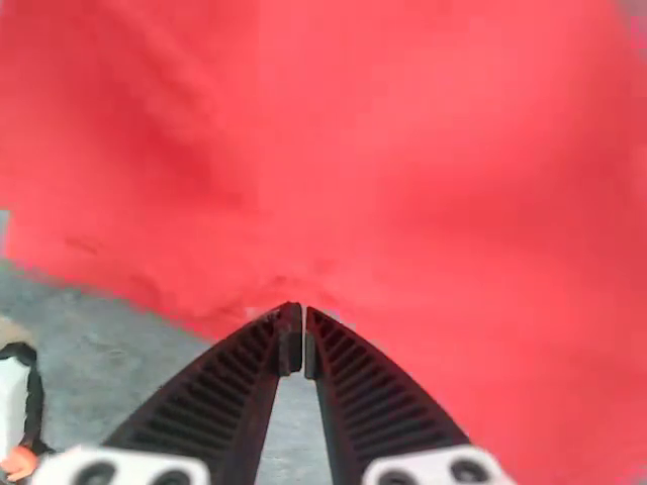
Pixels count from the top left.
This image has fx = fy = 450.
Question: Could you estimate how far the point at <502, 63> is from the camera? Measure in meters. Leave out the unit.
Answer: 0.153

Question: i need the depth for the point at <87, 55>
Measure in meters. Leave out the unit.
Answer: 0.153

Question: Out of the point at <269, 327> and the point at <407, 430>, which is closer in?
Answer: point at <407, 430>

Question: closer to camera: the point at <593, 68> or the point at <618, 315>?
Answer: point at <593, 68>

Question: Say the depth of the point at <463, 369>. Measure in meters. Leave out the unit.
Answer: 0.201

Question: Estimate the true distance between the point at <463, 369> and the point at <502, 63>. Measure in meters. Leave out the unit.
Answer: 0.125

